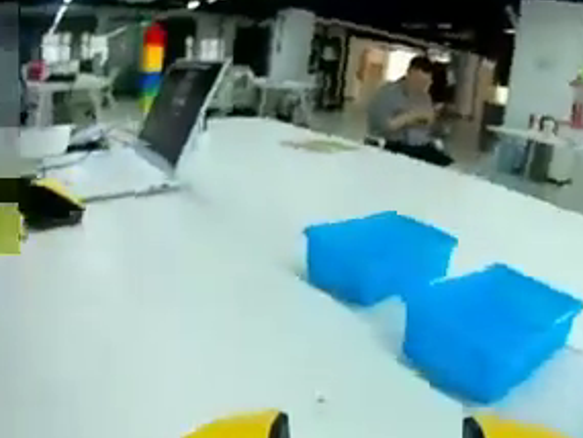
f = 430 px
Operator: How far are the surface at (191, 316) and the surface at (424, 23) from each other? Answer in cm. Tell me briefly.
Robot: My estimate is 475.9 centimetres.
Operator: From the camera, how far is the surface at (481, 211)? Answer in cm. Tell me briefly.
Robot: 85.4 centimetres or so.
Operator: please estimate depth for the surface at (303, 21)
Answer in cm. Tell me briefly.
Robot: It's 468.3 centimetres away.
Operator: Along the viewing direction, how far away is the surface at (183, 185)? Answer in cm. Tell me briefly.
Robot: 86.8 centimetres or so.
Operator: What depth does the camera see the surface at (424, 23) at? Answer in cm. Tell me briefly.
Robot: 432.1 centimetres or so.
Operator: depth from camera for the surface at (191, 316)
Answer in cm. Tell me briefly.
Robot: Estimated at 42.9 centimetres.
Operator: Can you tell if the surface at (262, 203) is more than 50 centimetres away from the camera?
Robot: yes
